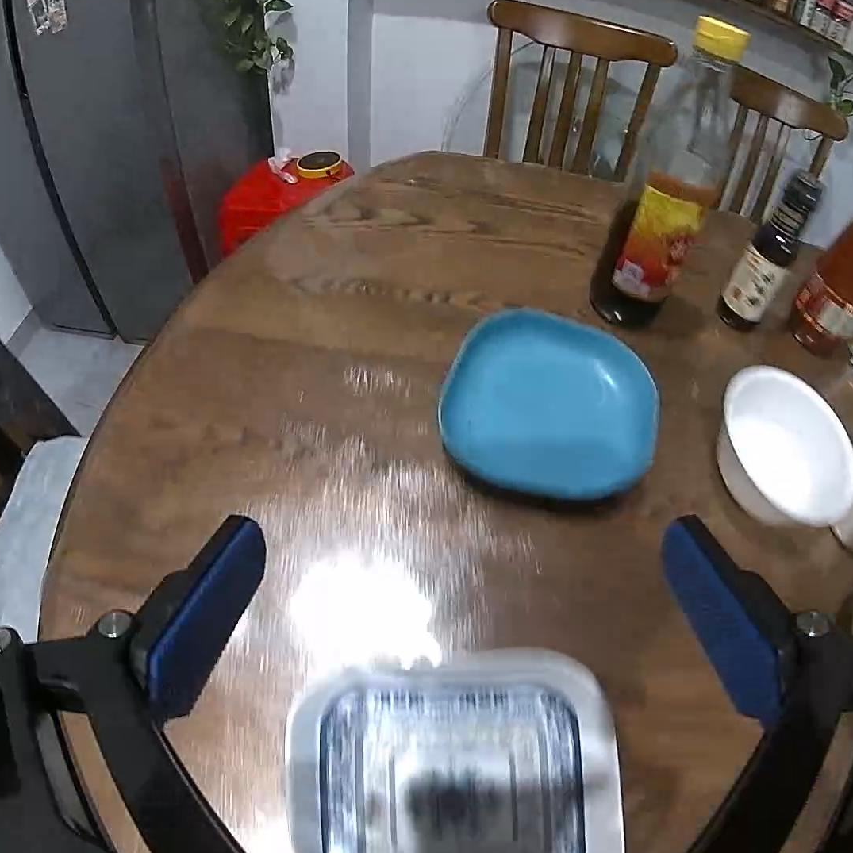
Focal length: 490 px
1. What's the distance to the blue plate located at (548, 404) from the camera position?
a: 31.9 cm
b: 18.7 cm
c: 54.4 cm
a
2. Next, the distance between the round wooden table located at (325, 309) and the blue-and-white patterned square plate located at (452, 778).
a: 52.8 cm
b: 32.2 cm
b
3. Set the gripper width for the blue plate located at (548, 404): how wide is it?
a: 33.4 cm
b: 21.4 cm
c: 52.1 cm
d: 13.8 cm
d
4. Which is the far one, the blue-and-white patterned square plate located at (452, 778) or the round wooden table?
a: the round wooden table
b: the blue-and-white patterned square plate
a
